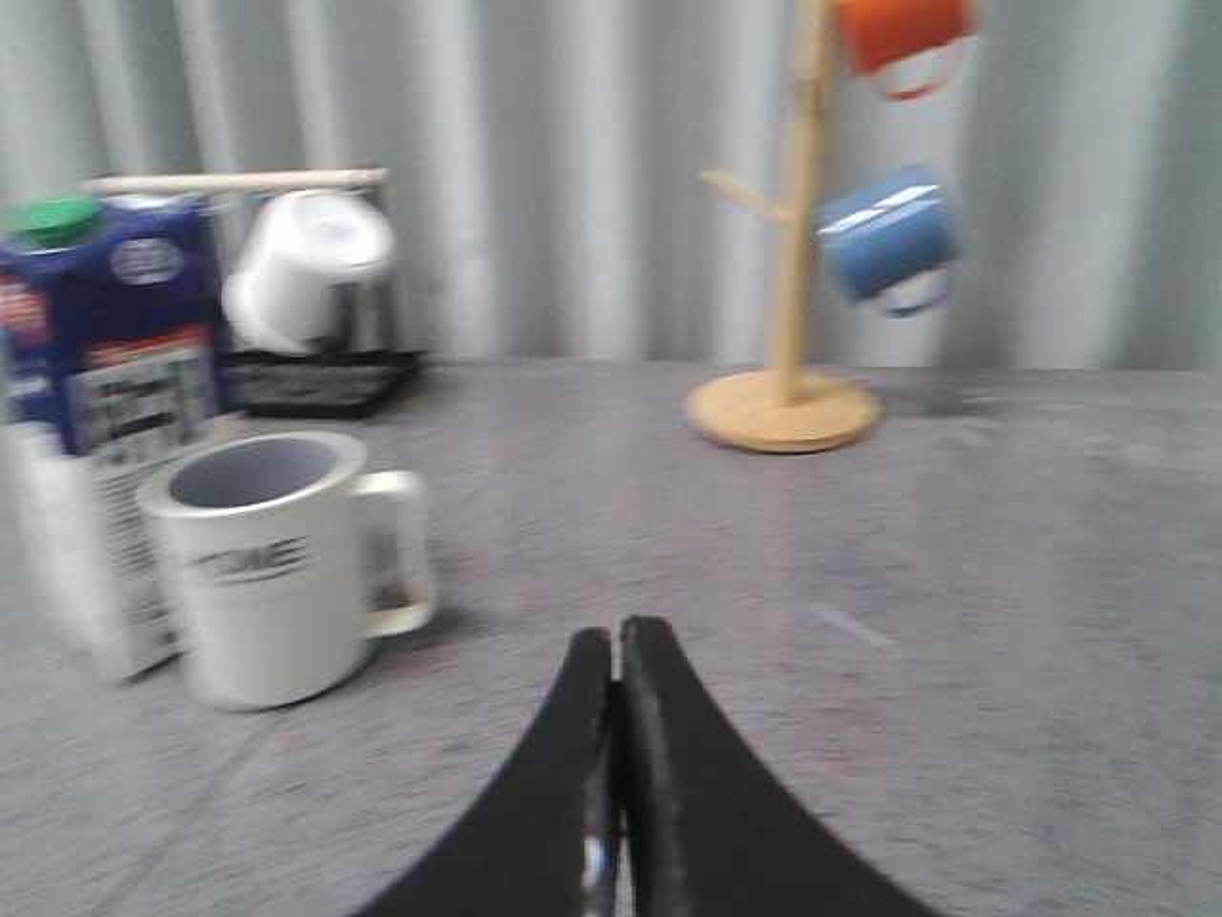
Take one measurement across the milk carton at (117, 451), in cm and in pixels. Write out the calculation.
Actual span ≈ 21.0 cm
Endpoints: (107, 201), (127, 676)
Apparent span = √((127 - 107)² + (676 - 201)²) = 475 px
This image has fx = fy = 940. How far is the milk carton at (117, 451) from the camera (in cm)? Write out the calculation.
Depth = focal length · actual span / apparent span = 940 · 21.0 / 475 = 41.6 cm
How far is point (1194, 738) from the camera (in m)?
0.36
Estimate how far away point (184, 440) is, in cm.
42.6
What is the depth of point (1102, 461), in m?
0.59
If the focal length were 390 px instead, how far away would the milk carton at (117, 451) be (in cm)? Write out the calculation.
Depth = focal length · actual span / apparent span = 390 · 21.0 / 475 = 17.2 cm
